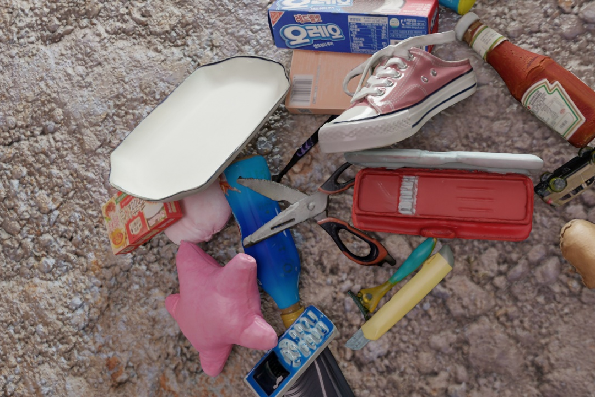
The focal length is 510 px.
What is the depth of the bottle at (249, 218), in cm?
63.8
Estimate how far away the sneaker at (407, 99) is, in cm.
54.3
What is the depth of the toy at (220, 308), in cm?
63.6
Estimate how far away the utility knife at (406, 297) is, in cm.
61.5
